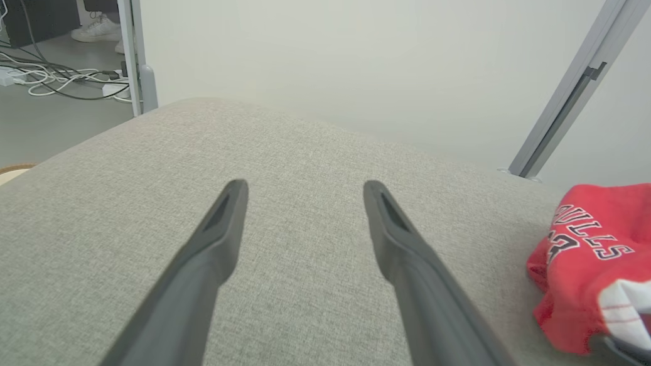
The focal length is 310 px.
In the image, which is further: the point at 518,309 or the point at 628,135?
the point at 628,135

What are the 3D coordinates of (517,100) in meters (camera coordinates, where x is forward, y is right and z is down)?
(0.623, 0.389, -0.166)

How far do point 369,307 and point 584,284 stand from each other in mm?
122

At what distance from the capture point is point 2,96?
1.061m

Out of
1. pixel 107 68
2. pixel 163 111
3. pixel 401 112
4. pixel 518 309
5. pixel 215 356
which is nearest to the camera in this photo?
pixel 215 356

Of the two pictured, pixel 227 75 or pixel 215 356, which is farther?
pixel 227 75

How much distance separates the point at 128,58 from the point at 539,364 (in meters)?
1.104

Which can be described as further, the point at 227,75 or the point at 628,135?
the point at 227,75

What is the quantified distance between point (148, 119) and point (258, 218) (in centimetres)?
24.3

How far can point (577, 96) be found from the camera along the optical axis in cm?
59.9

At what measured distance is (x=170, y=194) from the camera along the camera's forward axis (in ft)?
0.879

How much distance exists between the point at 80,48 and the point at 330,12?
5.249 feet

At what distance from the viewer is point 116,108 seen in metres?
1.123

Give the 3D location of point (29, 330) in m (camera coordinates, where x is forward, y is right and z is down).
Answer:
(0.168, -0.170, 0.086)

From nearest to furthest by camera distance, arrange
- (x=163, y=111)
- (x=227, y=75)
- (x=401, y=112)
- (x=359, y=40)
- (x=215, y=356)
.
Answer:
(x=215, y=356) < (x=163, y=111) < (x=359, y=40) < (x=401, y=112) < (x=227, y=75)

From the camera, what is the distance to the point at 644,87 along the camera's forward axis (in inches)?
21.82

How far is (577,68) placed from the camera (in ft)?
1.868

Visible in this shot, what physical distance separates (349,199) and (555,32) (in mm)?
548

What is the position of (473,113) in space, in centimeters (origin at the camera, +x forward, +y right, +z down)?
(66.0, 31.5, -14.7)

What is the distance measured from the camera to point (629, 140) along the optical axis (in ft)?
1.994

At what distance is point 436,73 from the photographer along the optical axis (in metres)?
0.638

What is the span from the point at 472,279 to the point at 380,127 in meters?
0.532

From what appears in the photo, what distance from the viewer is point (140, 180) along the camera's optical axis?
0.913 ft
